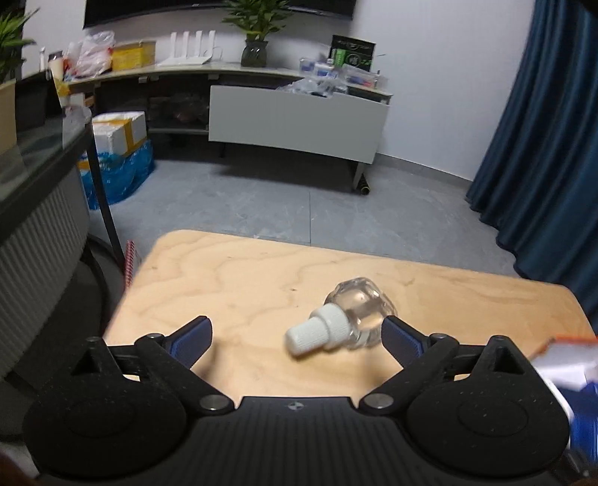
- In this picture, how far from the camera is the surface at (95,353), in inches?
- 2.9 inches.
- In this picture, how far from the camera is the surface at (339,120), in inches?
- 33.0 inches.
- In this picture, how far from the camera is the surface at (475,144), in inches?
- 48.6 inches.
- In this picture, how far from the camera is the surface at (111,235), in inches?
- 18.8 inches.
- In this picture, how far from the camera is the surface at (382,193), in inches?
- 46.1 inches.
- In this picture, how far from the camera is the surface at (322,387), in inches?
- 6.1 inches.
